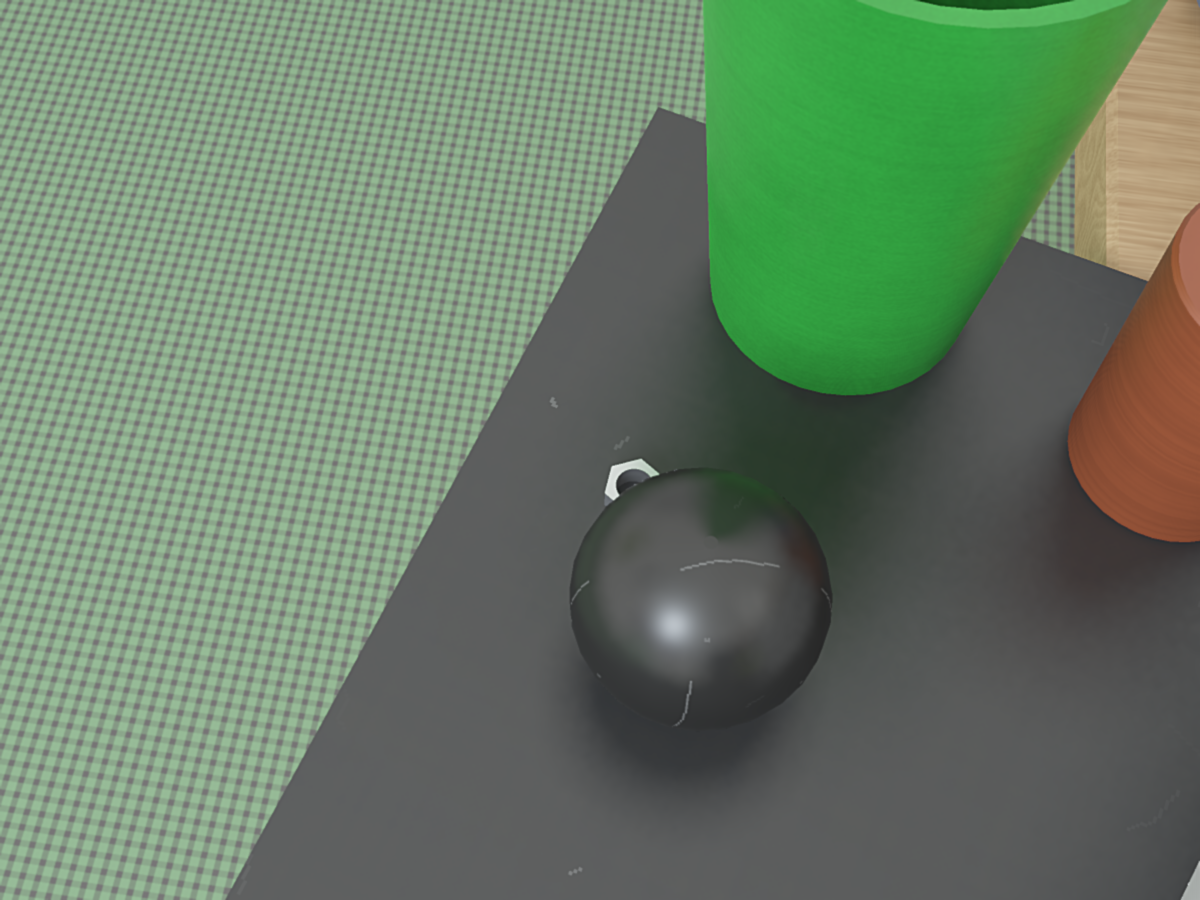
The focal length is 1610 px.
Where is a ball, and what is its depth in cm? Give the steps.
Location: (700, 599)
Endpoints: (590, 529), (811, 669)
Size in the image = sqrt((811 - 590)^2 + (669 - 529)^2) = 262 px
Physical size ≈ 4.1 cm
Distance from the camera = focal length * physical size / size in the image = 1610 * 4.1 / 262 = 25.2 cm
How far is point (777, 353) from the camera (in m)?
0.301
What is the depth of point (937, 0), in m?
0.285
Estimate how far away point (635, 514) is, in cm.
25.2
